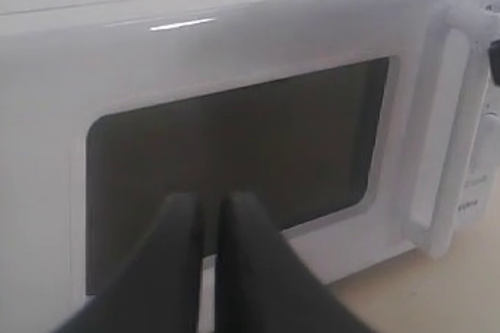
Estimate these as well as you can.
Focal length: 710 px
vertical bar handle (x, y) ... (439,129)
